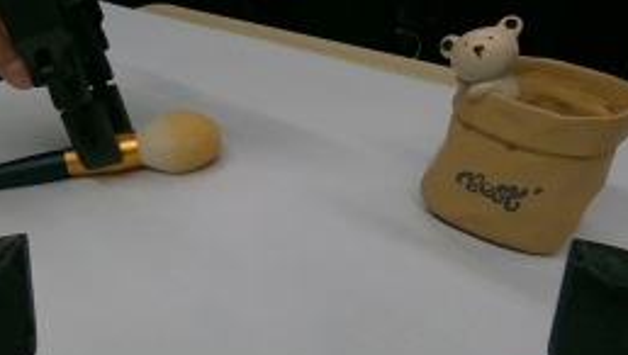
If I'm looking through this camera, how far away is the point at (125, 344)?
21.3 cm
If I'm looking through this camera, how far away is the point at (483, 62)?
24.9 cm
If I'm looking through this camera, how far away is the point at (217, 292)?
24.1 cm
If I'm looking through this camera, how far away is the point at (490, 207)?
27.3 cm
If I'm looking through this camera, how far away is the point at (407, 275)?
25.9 cm
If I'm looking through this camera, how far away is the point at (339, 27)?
148.9 cm
